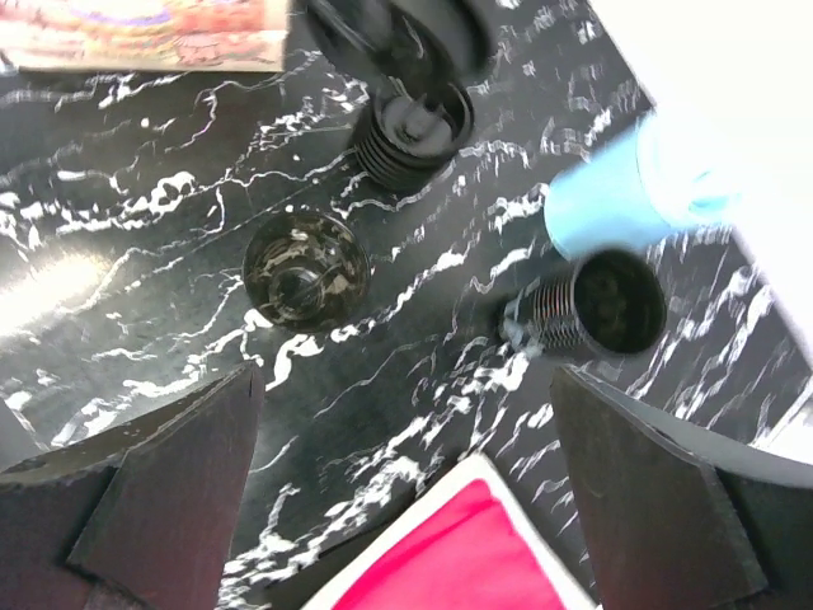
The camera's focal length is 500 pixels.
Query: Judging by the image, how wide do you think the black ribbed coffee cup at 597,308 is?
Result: around 7.2 centimetres
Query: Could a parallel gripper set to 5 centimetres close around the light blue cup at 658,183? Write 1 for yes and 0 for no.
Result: 0
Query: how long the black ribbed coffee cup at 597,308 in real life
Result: around 13.5 centimetres
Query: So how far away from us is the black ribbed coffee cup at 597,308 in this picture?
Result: around 43.8 centimetres
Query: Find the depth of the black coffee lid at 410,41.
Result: around 17.8 centimetres
